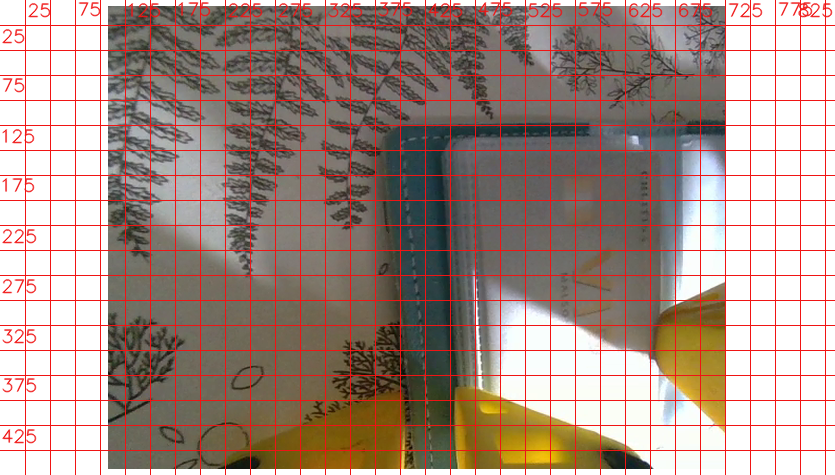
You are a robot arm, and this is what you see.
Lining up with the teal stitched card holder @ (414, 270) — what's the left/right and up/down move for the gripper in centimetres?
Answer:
left 0.4 centimetres, up 3.0 centimetres
